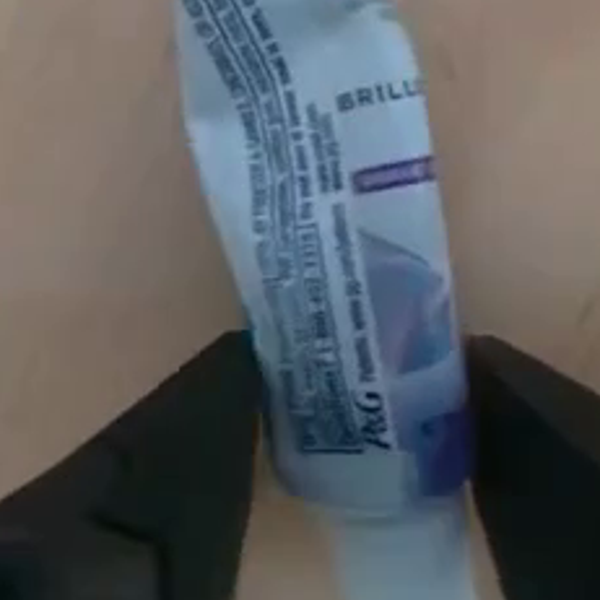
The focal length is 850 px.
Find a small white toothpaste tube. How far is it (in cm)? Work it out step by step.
Location: (310, 216)
Edge pixels: (215, 230), (441, 191)
Size in pixels = √((441 − 215)² + (230 − 191)²) = 229 px
Real size ≈ 2.5 cm
Distance = focal length × real size ÷ size in pixels = 850 × 2.5 ÷ 229 = 9.3 cm
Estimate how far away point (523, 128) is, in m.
0.106
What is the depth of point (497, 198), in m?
0.107
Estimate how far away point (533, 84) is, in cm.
10.6
